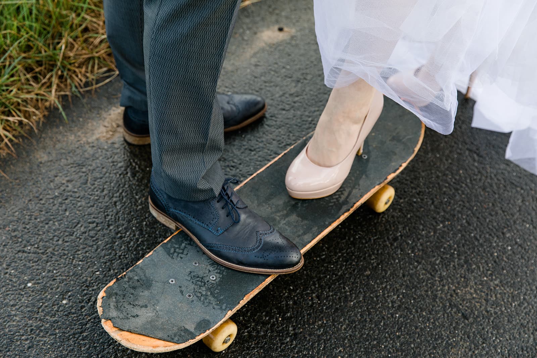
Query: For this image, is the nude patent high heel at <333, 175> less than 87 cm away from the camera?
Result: no
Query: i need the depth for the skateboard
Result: 107.4 cm
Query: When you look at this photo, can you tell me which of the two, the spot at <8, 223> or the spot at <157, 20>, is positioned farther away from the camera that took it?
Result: the spot at <8, 223>
